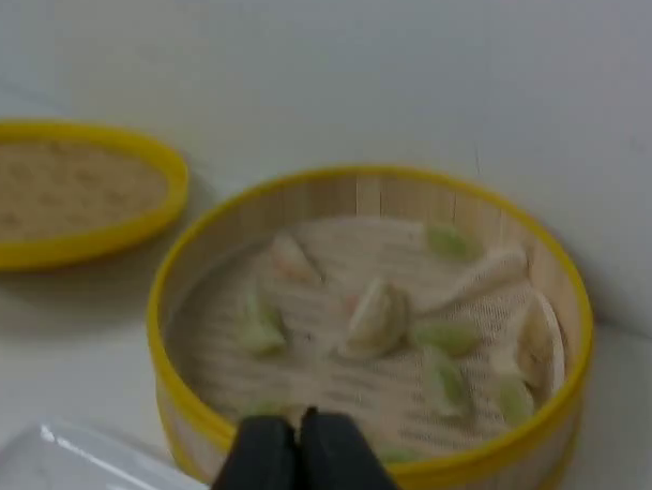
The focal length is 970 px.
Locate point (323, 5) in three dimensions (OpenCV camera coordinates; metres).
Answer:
(-0.002, -0.156, 0.633)

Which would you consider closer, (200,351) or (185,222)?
(200,351)

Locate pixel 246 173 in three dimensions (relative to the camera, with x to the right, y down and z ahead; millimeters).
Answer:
(-64, -58, 783)

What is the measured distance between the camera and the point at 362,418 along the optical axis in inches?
21.33

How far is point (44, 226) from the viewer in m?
0.705

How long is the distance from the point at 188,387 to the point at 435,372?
5.57 inches

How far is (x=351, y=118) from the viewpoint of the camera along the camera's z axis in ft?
2.246

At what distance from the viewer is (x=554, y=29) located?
553mm

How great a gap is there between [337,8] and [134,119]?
26.8 cm

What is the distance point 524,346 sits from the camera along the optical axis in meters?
0.567

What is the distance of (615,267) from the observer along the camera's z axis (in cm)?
63.6

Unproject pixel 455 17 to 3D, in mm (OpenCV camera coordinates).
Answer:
(77, -135, 584)

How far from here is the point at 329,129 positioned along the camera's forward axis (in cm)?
70.3

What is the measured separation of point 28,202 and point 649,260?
1.476 ft

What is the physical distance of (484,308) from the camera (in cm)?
60.0

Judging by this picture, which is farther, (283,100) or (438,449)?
(283,100)

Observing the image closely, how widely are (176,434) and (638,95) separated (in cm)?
31.9

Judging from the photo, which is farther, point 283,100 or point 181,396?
point 283,100

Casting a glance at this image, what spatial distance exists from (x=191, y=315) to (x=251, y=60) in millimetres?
211

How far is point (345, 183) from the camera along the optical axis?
66.4cm

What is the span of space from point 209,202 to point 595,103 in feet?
1.044
